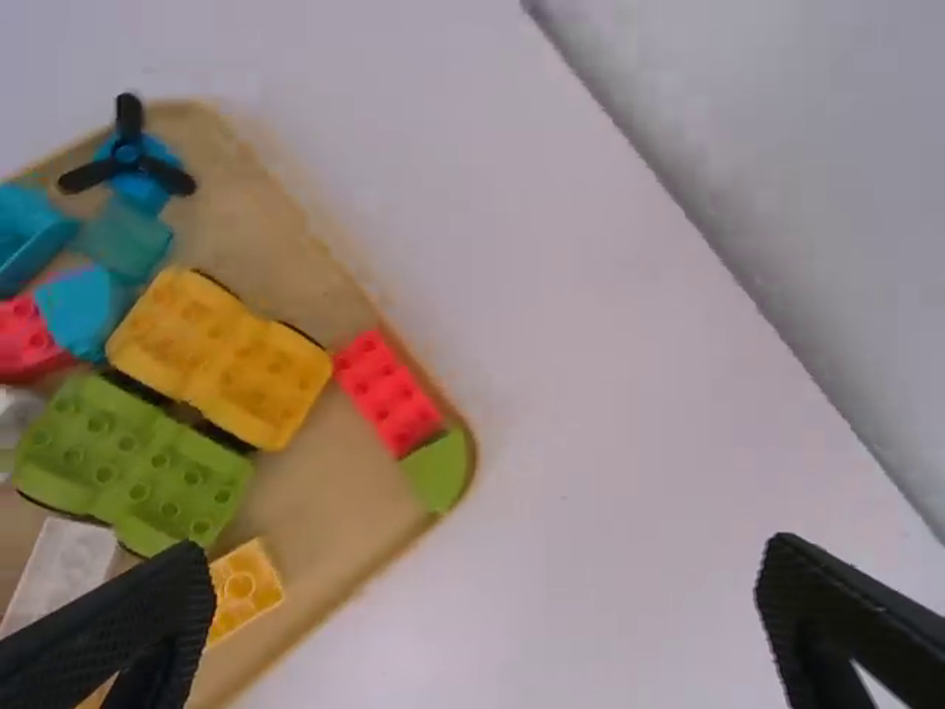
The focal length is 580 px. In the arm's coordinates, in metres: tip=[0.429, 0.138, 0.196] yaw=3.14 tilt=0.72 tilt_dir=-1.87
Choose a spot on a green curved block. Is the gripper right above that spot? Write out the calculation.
Green curved block: pixel (437, 468)
Spot straight below the gripper: (383, 516)
Gap right in the image ≈ 0.024 m
Gap up in the image ≈ 0.023 m
Image right, in the arm's axes = (cos(yaw), sin(yaw)) = (cos(3.14), sin(3.14)) = (-1.000, 0.002)
Image up, in the arm's axes = (-sin(yaw), cos(yaw)) = (-0.002, -1.000)
Move = gap right × image right + gap up × image up = 0.024 × (-1.000, 0.002) + 0.023 × (-0.002, -1.000) = (-0.024, -0.023) m
Target = tip + move = (0.429, 0.138) + (-0.024, -0.023) = (0.405, 0.115) m
Length of the move = √((-0.024)² + (-0.023)²) = 0.033 m
Lined up (within 0.02 m)? 0.033 ≥ 0.02, so no
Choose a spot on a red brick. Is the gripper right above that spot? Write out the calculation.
Red brick: pixel (387, 393)
Spot straight below the gripper: (383, 516)
Gap right in the image ≈ -0.001 m
Gap up in the image ≈ 0.063 m
Image right, in the arm's axes = (cos(yaw), sin(yaw)) = (cos(3.14), sin(3.14)) = (-1.000, 0.002)
Image up, in the arm's axes = (-sin(yaw), cos(yaw)) = (-0.002, -1.000)
Move = gap right × image right + gap up × image up = -0.001 × (-1.000, 0.002) + 0.063 × (-0.002, -1.000) = (0.001, -0.063) m
Target = tip + move = (0.429, 0.138) + (0.001, -0.063) = (0.430, 0.075) m
Length of the move = √(0.001² + (-0.063)²) = 0.063 m
Lined up (within 0.02 m)? 0.063 ≥ 0.02, so no
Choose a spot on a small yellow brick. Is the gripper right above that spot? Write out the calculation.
Small yellow brick: pixel (245, 588)
Spot straight below the gripper: (383, 516)
Gap right in the image ≈ -0.064 m
Gap up in the image ≈ -0.031 m
Image right, in the arm's axes = (cos(yaw), sin(yaw)) = (cos(3.14), sin(3.14)) = (-1.000, 0.002)
Image up, in the arm's axes = (-sin(yaw), cos(yaw)) = (-0.002, -1.000)
Move = gap right × image right + gap up × image up = -0.064 × (-1.000, 0.002) + (-0.031) × (-0.002, -1.000) = (0.064, 0.031) m
Target = tip + move = (0.429, 0.138) + (0.064, 0.031) = (0.493, 0.169) m
Length of the move = √(0.064² + 0.031²) = 0.071 m
Lined up (within 0.02 m)? 0.071 ≥ 0.02, so no
